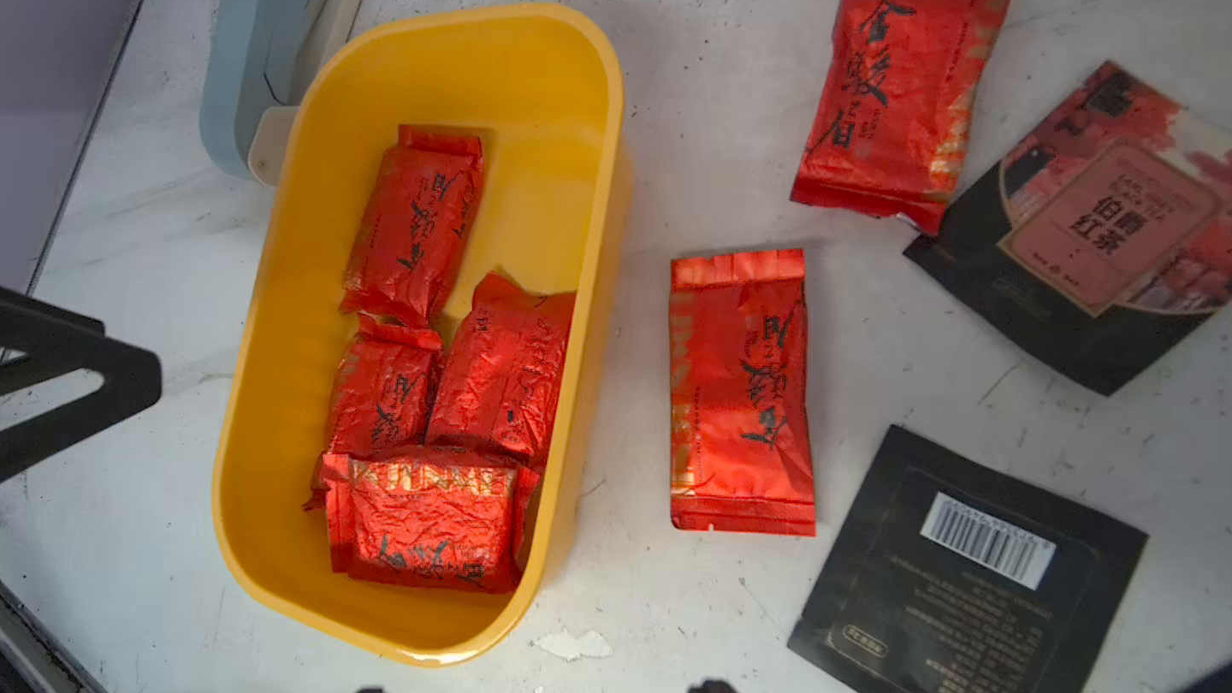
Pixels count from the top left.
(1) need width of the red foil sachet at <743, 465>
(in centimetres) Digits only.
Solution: 5.0
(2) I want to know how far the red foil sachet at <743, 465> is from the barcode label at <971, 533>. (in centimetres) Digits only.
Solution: 7.8
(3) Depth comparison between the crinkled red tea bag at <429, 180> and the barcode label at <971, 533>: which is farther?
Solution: crinkled red tea bag
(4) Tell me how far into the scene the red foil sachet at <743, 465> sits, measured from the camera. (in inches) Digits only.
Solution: 8.8
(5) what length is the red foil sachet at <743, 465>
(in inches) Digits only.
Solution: 4.1
